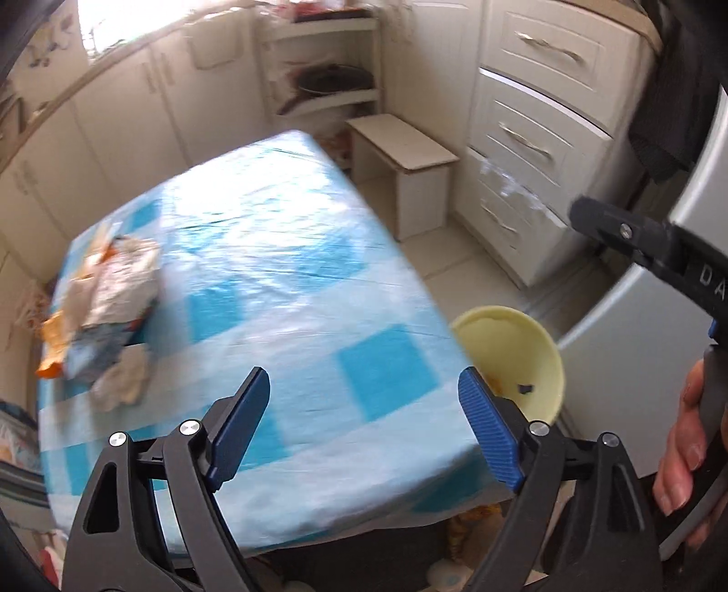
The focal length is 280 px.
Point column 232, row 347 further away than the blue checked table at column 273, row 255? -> No.
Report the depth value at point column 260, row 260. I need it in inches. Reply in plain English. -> The range from the camera to point column 260, row 260 is 10.0 inches.
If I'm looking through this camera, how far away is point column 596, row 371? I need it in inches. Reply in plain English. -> The z-distance from the camera to point column 596, row 371 is 13.9 inches.
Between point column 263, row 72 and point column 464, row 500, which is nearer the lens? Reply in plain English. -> Comparing point column 464, row 500 with point column 263, row 72, the nearer to the camera is point column 464, row 500.
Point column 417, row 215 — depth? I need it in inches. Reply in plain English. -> The distance between the lens and point column 417, row 215 is 30.8 inches.
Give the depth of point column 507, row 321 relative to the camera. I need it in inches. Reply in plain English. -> From the lens, point column 507, row 321 is about 16.3 inches away.
